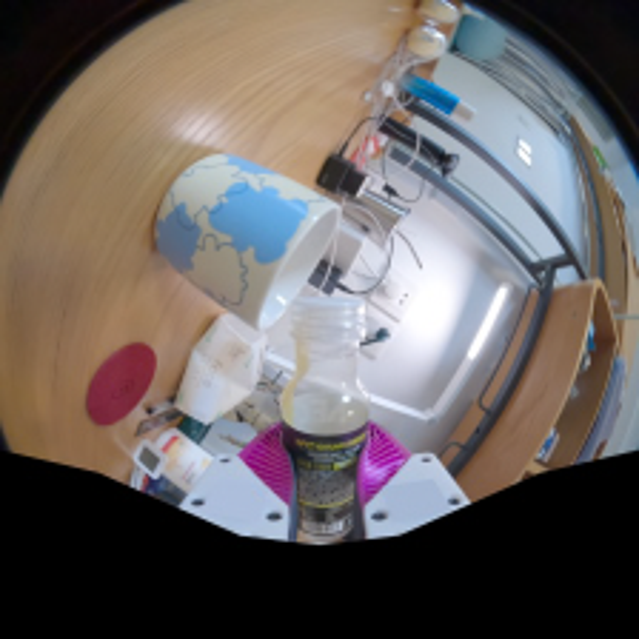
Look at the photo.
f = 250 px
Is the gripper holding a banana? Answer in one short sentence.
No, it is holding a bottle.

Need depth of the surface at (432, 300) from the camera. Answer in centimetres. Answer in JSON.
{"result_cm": 50.9}

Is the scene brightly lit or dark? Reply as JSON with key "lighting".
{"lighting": "bright"}

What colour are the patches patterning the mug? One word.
Blue

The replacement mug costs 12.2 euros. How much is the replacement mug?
12.2 euros

